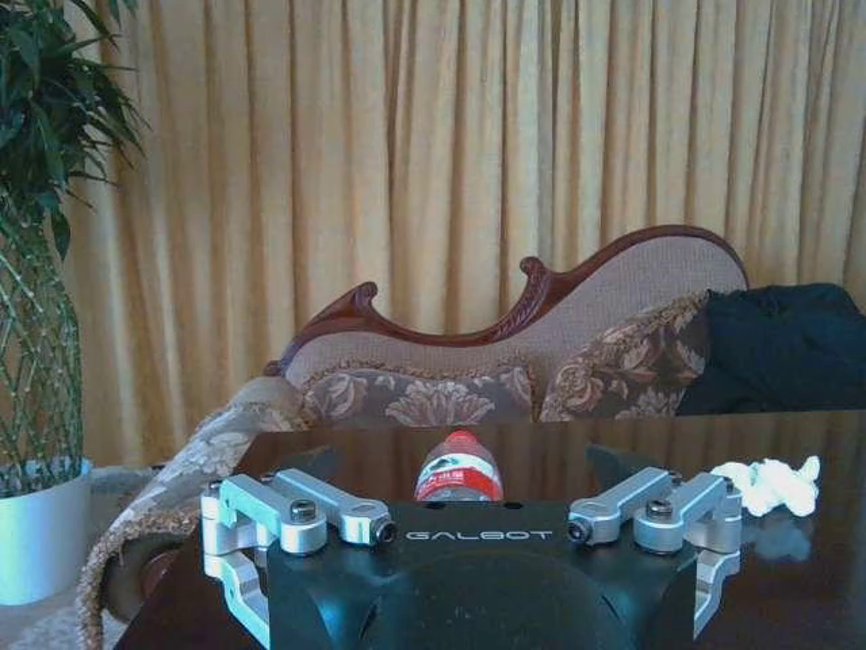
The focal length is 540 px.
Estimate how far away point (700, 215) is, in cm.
237.7
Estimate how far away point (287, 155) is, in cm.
216.6
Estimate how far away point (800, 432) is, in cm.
59.2
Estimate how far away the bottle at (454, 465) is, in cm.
39.6
